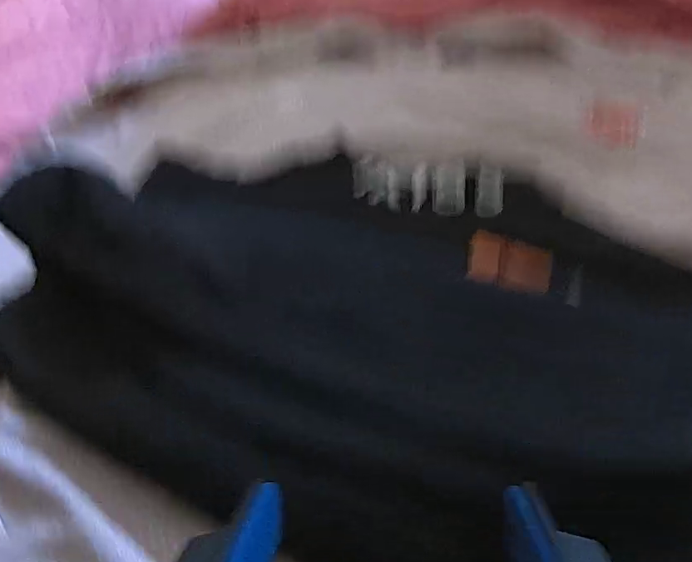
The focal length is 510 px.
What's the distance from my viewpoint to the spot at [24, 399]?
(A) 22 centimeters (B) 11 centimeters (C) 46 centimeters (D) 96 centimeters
(A)
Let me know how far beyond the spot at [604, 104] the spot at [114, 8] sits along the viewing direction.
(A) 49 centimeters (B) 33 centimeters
(B)
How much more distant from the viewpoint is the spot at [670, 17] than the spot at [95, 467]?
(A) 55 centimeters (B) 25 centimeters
(B)
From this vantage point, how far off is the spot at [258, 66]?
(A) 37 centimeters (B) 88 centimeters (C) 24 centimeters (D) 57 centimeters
(D)
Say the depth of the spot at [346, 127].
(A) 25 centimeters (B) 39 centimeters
(B)
